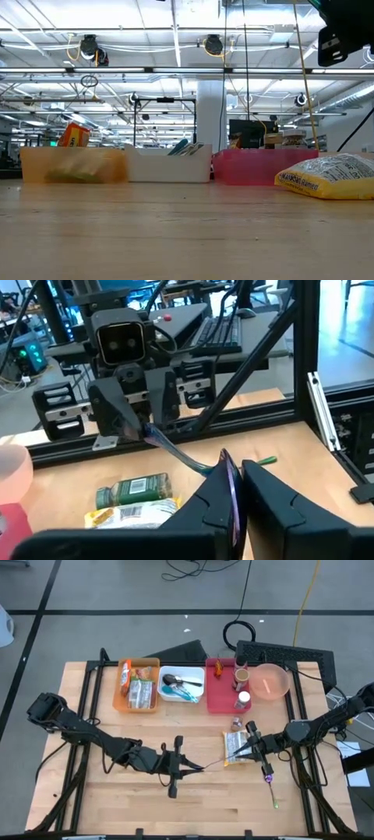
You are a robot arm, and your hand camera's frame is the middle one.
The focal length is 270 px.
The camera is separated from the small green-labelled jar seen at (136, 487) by 41 cm.
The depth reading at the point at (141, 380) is 29 cm.
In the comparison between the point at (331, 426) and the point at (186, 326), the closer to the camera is the point at (331, 426).
